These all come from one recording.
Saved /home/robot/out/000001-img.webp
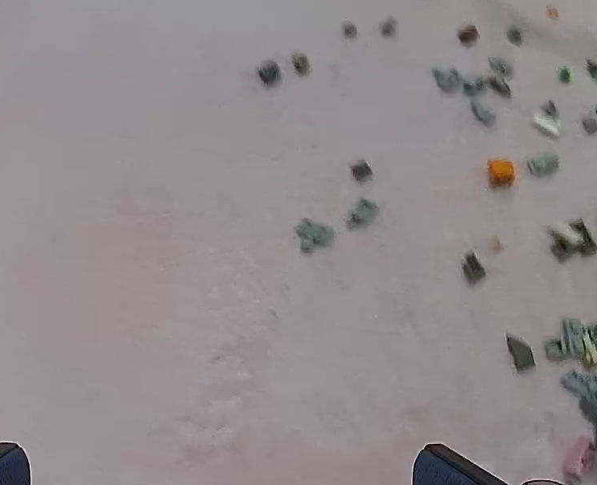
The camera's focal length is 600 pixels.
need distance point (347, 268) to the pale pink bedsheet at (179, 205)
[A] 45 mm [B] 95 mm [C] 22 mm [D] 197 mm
B
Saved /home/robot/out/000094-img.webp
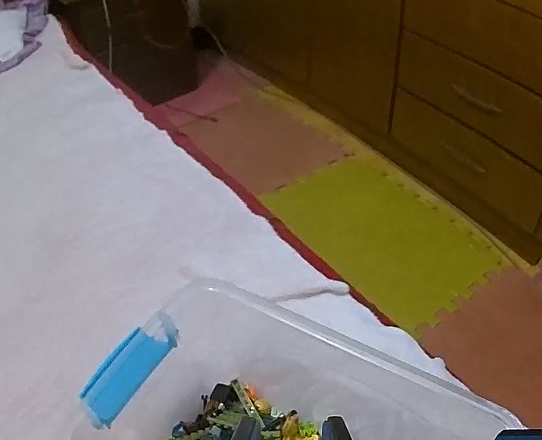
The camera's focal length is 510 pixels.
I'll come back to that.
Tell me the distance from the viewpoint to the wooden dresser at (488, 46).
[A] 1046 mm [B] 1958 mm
A
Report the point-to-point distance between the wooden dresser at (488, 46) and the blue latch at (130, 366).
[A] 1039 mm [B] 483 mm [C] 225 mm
A
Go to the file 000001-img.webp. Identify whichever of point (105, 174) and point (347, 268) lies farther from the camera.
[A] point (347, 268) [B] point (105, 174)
B
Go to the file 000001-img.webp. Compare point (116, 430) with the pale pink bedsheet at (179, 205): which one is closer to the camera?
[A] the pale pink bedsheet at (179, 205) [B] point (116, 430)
B
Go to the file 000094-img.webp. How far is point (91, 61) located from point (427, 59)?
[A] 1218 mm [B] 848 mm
B
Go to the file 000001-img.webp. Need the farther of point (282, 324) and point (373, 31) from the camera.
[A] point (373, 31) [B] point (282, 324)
A
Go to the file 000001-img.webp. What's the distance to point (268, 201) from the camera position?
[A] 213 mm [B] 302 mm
B
